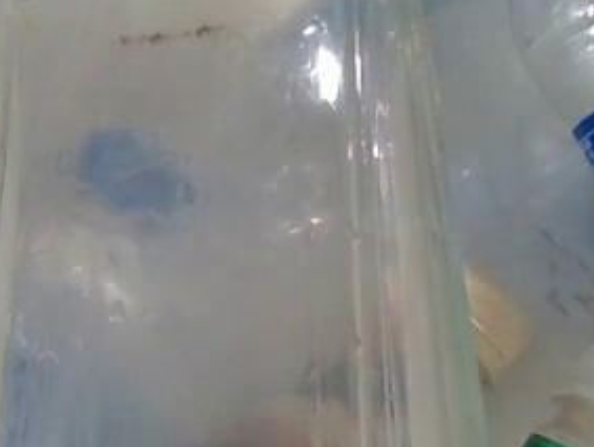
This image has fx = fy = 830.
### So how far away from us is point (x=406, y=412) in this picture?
73 mm.

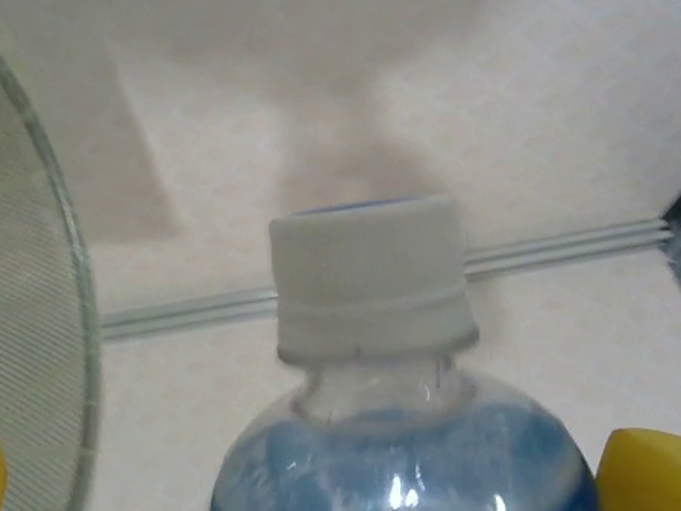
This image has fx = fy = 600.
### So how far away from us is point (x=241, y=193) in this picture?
682 mm.

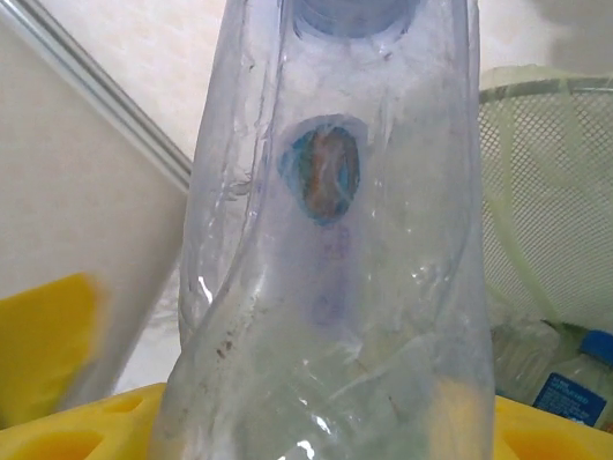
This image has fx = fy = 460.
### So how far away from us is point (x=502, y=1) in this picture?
394 mm.

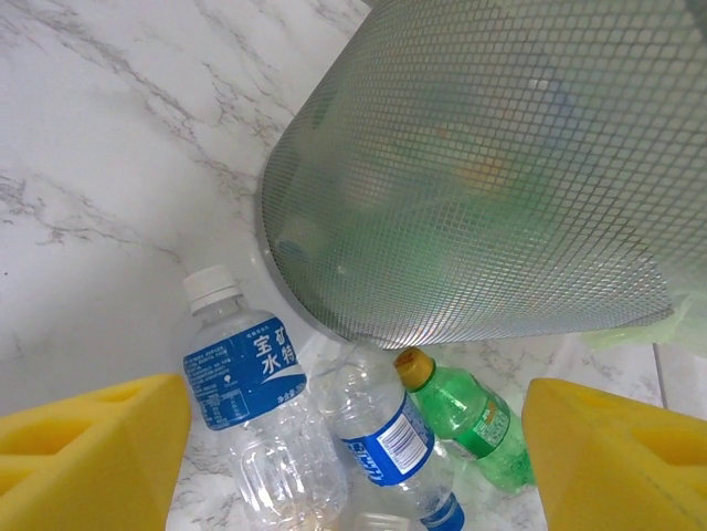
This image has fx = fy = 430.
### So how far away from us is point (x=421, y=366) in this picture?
328 mm.

